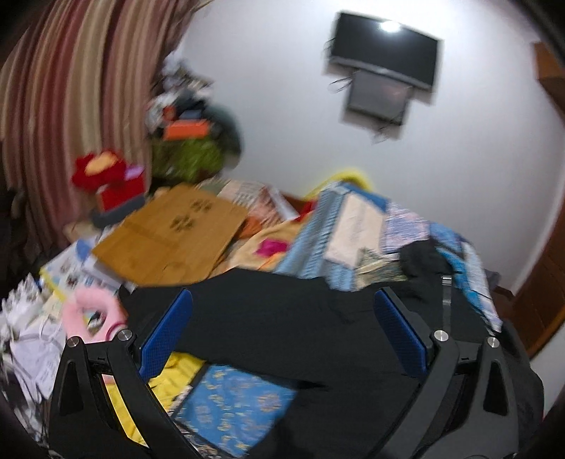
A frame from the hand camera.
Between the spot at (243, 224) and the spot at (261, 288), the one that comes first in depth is the spot at (261, 288).
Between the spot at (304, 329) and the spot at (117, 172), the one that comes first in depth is the spot at (304, 329).
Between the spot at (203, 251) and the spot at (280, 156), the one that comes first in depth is the spot at (203, 251).
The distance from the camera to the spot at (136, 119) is 112.0 cm.
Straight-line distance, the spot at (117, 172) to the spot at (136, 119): 74.5 cm.
